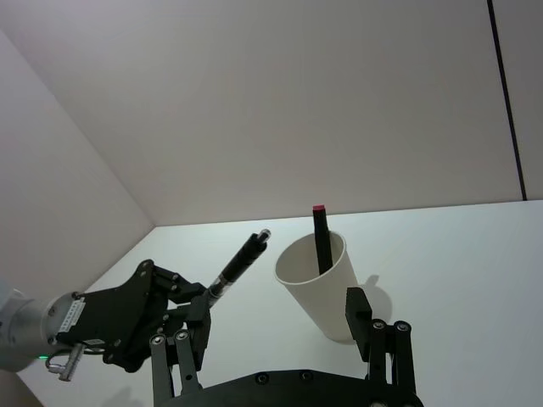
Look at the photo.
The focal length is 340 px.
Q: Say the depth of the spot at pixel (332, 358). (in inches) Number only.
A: 15.6
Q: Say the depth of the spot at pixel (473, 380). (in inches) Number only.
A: 12.1
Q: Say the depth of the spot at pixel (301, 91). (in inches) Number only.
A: 20.4
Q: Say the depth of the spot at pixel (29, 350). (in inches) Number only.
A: 12.1
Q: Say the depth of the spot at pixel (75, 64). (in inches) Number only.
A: 29.6
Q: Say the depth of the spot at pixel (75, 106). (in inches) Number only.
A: 34.1
